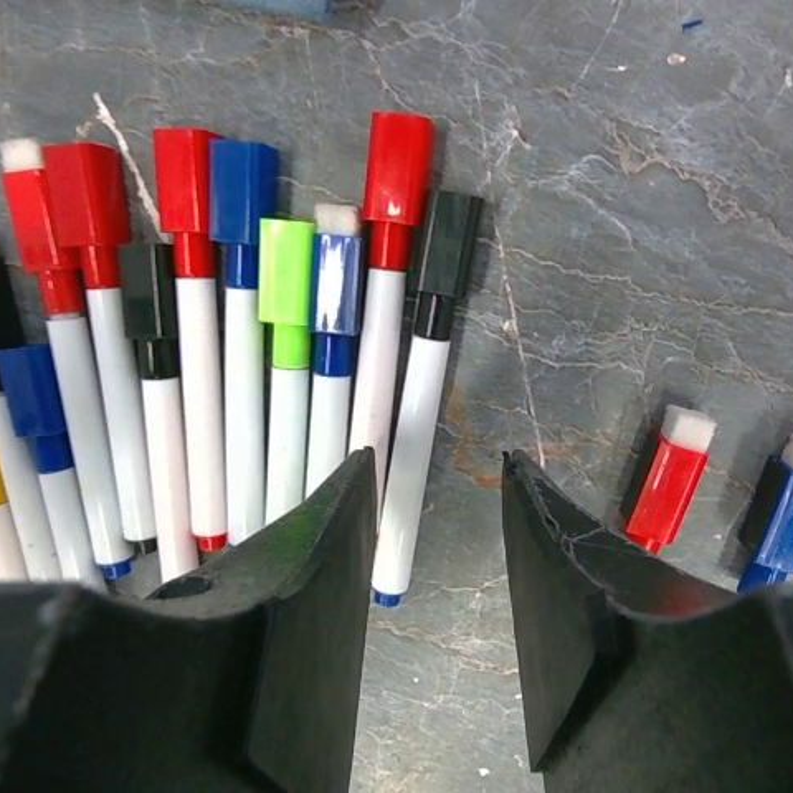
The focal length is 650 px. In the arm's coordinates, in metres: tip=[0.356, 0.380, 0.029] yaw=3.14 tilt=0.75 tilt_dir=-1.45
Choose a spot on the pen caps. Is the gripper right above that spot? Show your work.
Pen caps: at (184, 180)
Going straight down, the gripper lands at: (445, 456)
Offset right in the image ~ -0.059 m
Offset up in the image ~ 0.066 m
Image right, in the arm's axes = (cos(yaw), sin(yaw)) = (cos(3.14), sin(3.14)) = (-1.000, 0.002)
Image up, in the arm's axes = (-sin(yaw), cos(yaw)) = (-0.002, -1.000)
Move = offset right * image right + offset up * image up = -0.059 * (-1.000, 0.002) + 0.066 * (-0.002, -1.000) = (0.059, -0.066) m
Target = tip + move = (0.356, 0.380) + (0.059, -0.066) = (0.415, 0.314) m
Distance to move = sqrt(0.059**2 + (-0.066)**2) = 0.089 m
Lined up (within 0.02 m)? 0.089 >= 0.02, so no
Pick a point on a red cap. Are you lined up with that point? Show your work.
Red cap: at (669, 479)
Going straight down, the gripper lands at: (445, 456)
Offset right in the image ~ 0.052 m
Offset up in the image ~ -0.002 m
Image right, in the arm's axes = (cos(yaw), sin(yaw)) = (cos(3.14), sin(3.14)) = (-1.000, 0.002)
Image up, in the arm's axes = (-sin(yaw), cos(yaw)) = (-0.002, -1.000)
Move = offset right * image right + offset up * image up = 0.052 * (-1.000, 0.002) + (-0.002) * (-0.002, -1.000) = (-0.052, 0.002) m
Target = tip + move = (0.356, 0.380) + (-0.052, 0.002) = (0.304, 0.382) m
Distance to move = sqrt((-0.052)**2 + 0.002**2) = 0.052 m
Lined up (within 0.02 m)? 0.052 >= 0.02, so no
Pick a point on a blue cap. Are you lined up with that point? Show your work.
Blue cap: at (785, 504)
Going straight down, the gripper lands at: (445, 456)
Offset right in the image ~ 0.078 m
Offset up in the image ~ -0.007 m
Image right, in the arm's axes = (cos(yaw), sin(yaw)) = (cos(3.14), sin(3.14)) = (-1.000, 0.002)
Image up, in the arm's axes = (-sin(yaw), cos(yaw)) = (-0.002, -1.000)
Move = offset right * image right + offset up * image up = 0.078 * (-1.000, 0.002) + (-0.007) * (-0.002, -1.000) = (-0.078, 0.007) m
Target = tip + move = (0.356, 0.380) + (-0.078, 0.007) = (0.278, 0.387) m
Distance to move = sqrt((-0.078)**2 + 0.007**2) = 0.078 m
Lined up (within 0.02 m)? 0.078 >= 0.02, so no
